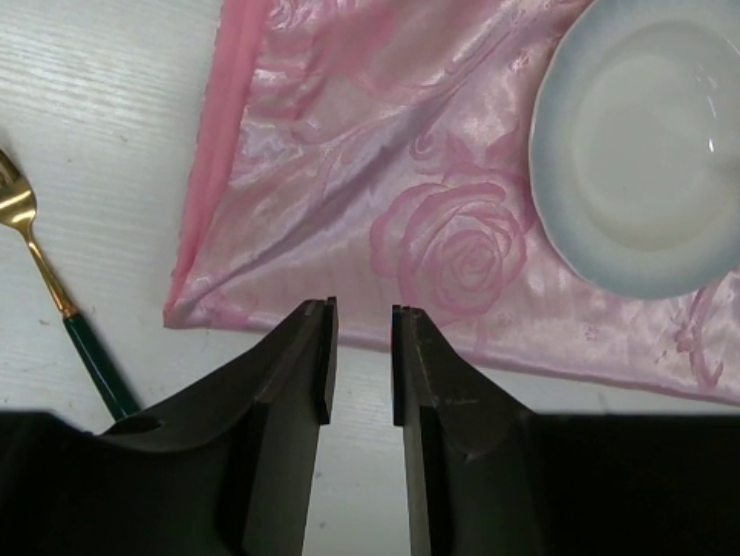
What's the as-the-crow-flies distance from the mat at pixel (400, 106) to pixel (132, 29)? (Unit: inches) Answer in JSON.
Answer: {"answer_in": 5.7}
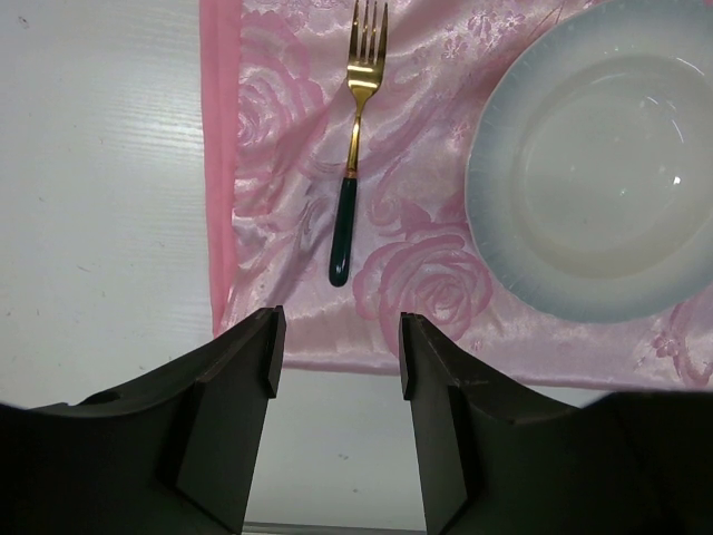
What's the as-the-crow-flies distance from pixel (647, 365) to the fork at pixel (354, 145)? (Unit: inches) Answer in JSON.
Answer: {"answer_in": 11.6}
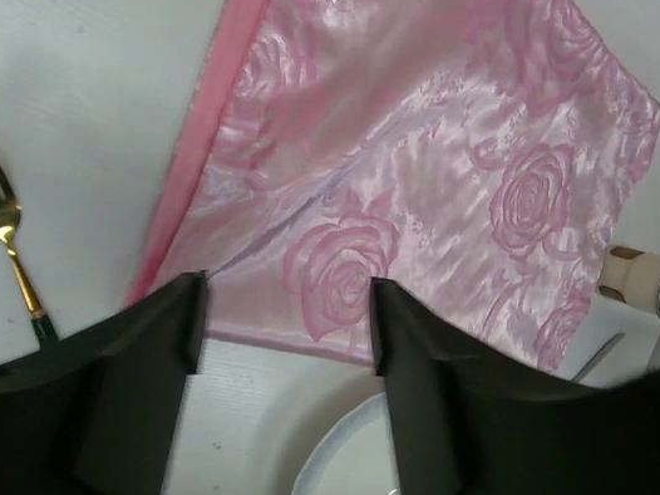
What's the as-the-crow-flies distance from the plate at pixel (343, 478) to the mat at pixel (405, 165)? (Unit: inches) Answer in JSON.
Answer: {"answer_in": 12.0}
